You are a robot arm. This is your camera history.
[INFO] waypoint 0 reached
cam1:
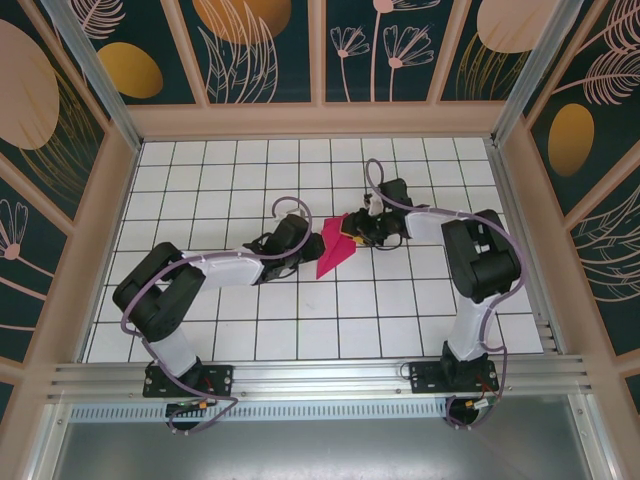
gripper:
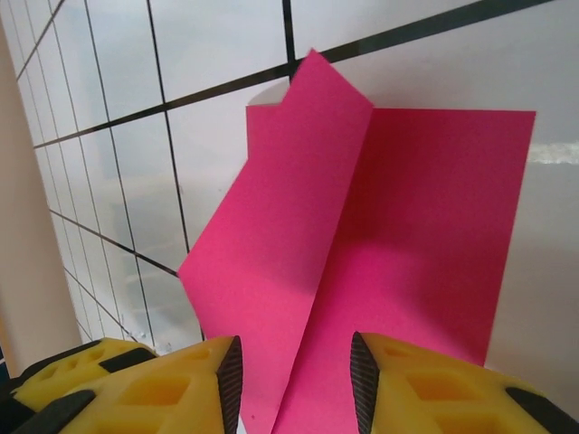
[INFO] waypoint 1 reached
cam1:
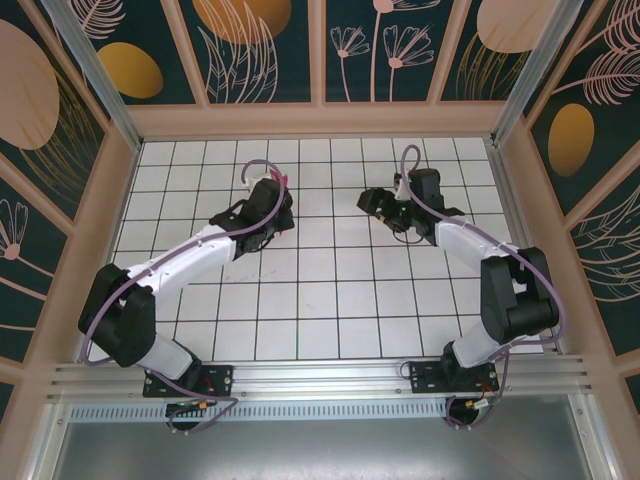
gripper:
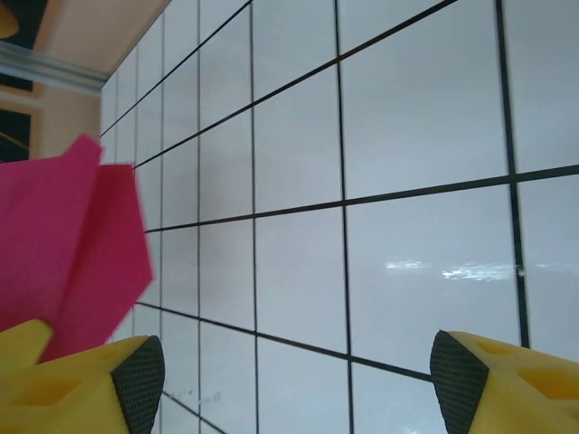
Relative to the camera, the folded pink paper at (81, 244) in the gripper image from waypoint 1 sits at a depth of 25 centimetres.
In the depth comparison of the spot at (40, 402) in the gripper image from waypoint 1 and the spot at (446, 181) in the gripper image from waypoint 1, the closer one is the spot at (40, 402) in the gripper image from waypoint 1.
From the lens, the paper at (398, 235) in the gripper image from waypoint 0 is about 10 centimetres away.
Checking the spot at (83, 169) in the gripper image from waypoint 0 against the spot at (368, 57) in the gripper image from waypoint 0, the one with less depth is the spot at (368, 57) in the gripper image from waypoint 0.
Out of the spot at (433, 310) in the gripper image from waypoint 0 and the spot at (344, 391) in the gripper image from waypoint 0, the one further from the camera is the spot at (344, 391) in the gripper image from waypoint 0.
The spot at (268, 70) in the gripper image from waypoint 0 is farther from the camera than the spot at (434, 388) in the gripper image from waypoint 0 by 5 centimetres.
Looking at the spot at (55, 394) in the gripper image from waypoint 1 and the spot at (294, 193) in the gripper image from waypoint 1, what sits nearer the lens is the spot at (55, 394) in the gripper image from waypoint 1.
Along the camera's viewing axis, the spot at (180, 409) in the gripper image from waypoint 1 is 40 centimetres out.
